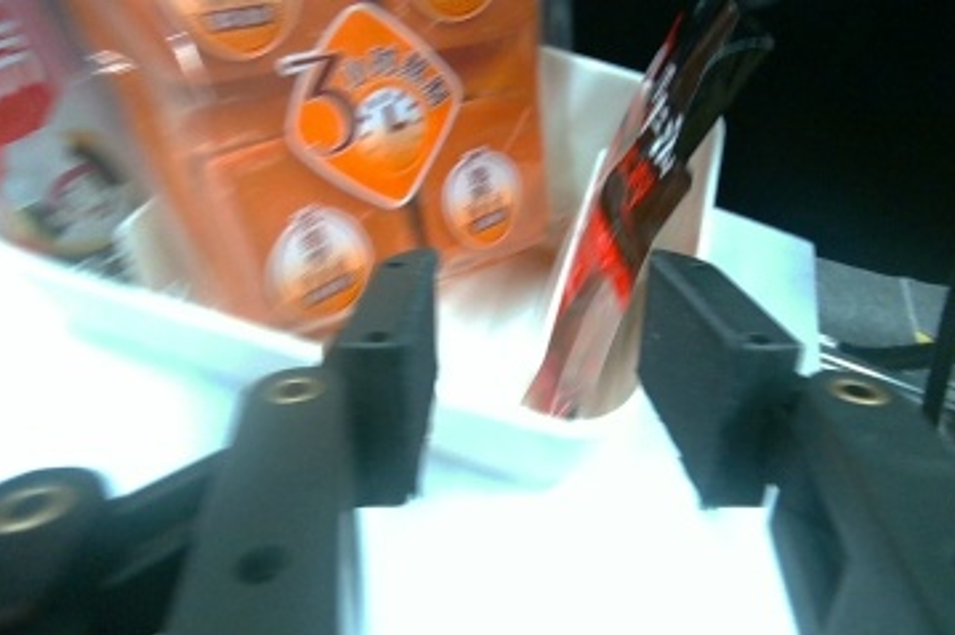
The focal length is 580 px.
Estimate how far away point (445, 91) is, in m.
0.20
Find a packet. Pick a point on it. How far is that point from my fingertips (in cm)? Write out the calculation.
Where the fingertips would meet: pixel (530, 294), depth ≈ 10.8 cm
Packet: pixel (333, 126), depth ≈ 17.6 cm
Ahead = object depth - fingertip depth = 17.6 - 10.8 = 6.8 cm
Right of the fingertips ≈ -5.7 cm
Down from the fingertips ≈ -5.4 cm
Straight-line distance = √(ahead² + right² + down²) = √(6.8² + (-5.7)² + (-5.4)²) = 10.4 cm
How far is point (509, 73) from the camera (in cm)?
20.9
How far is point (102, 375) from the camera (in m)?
0.21
